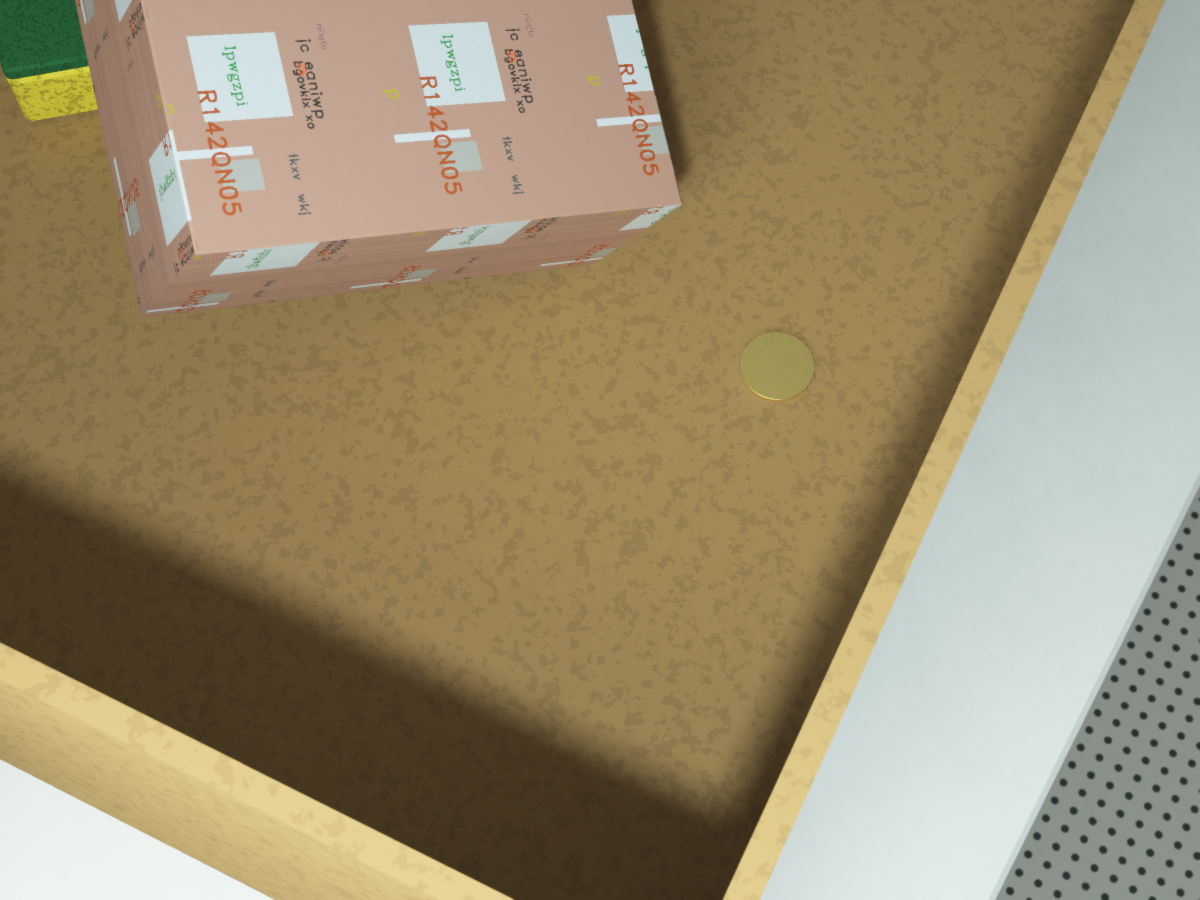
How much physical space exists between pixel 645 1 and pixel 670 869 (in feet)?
1.011

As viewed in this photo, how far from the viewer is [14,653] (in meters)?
0.419

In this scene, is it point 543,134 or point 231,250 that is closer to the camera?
point 231,250

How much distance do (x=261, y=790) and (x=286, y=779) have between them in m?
0.173

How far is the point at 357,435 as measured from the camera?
0.622m

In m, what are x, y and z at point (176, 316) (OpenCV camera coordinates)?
(-0.140, -0.044, 0.638)

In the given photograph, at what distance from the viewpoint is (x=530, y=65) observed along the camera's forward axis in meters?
0.578

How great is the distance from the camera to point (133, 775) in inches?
18.04

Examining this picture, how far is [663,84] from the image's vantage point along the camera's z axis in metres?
0.676

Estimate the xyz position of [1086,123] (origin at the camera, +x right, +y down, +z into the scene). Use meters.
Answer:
(0.120, -0.080, 0.475)

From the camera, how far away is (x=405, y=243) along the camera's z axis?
56.1cm

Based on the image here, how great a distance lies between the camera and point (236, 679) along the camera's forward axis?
0.590m

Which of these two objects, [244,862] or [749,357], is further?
[749,357]

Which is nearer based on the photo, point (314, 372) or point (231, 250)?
point (231, 250)

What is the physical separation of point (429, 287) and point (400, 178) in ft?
0.312

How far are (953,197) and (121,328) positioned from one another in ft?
0.929

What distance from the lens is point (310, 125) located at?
0.542 metres
